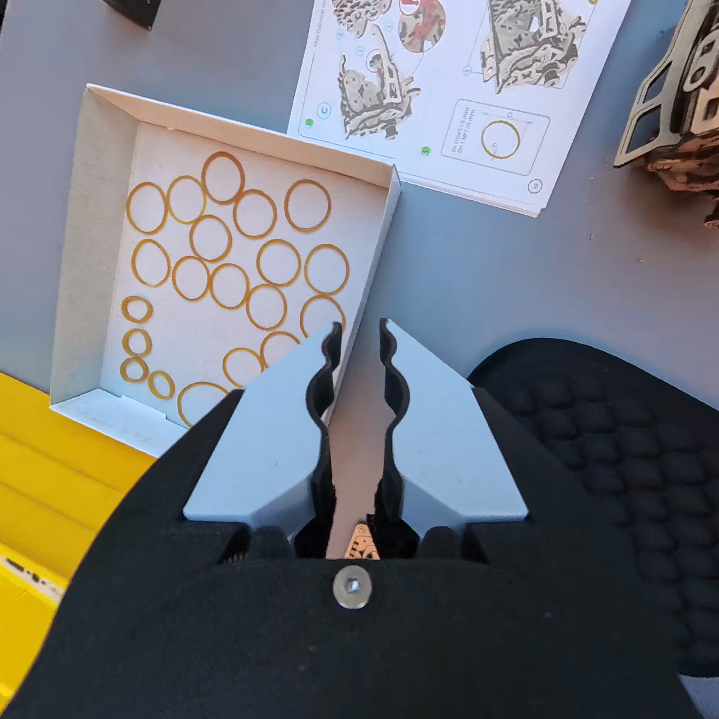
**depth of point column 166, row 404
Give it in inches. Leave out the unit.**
9.1

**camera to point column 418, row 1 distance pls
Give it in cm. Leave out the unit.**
15.5

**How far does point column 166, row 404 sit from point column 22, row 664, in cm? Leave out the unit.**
22.4

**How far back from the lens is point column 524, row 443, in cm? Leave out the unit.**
7.8

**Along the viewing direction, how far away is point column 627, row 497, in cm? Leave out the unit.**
15.9

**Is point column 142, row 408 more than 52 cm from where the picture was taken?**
no

